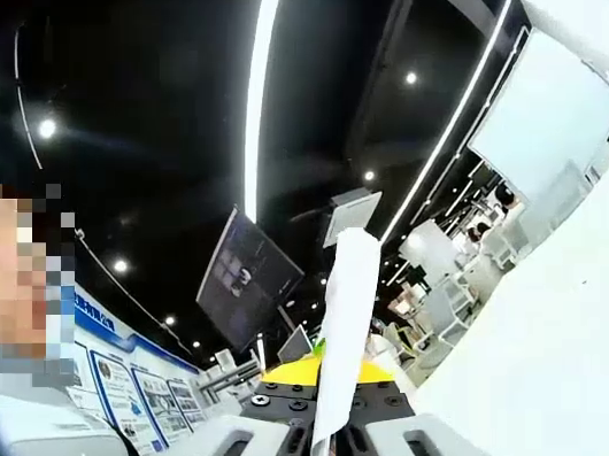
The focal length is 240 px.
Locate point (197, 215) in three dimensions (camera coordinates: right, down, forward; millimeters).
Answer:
(-1266, -167, 2644)

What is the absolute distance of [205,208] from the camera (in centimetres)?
263.4

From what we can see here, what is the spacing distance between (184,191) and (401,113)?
9.853 feet

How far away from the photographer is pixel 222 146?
2.240 metres

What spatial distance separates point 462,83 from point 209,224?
4.581 metres

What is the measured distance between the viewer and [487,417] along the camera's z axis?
0.701ft

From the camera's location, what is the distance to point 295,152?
9.024 ft

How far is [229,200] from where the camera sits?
2.734 meters

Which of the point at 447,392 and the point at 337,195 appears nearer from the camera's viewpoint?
the point at 447,392

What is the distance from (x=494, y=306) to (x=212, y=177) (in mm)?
2599

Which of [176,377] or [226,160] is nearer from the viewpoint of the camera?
[226,160]

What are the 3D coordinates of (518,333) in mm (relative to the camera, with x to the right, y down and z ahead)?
(522, 249, 371)

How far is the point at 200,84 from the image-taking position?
167.6cm

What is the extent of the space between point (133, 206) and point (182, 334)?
3130 millimetres

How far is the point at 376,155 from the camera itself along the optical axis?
3419 mm

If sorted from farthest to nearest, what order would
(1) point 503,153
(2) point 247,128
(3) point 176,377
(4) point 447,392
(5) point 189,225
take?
(3) point 176,377
(5) point 189,225
(2) point 247,128
(1) point 503,153
(4) point 447,392

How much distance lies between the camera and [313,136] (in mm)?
2688

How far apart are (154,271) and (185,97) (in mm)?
2258

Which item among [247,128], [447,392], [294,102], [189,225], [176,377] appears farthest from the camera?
[176,377]

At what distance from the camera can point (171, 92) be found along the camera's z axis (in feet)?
5.211

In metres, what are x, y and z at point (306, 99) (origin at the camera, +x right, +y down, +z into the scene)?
(-0.009, -1.359, 2.286)

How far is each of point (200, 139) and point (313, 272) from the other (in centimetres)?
362.4

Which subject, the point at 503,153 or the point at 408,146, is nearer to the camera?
the point at 503,153
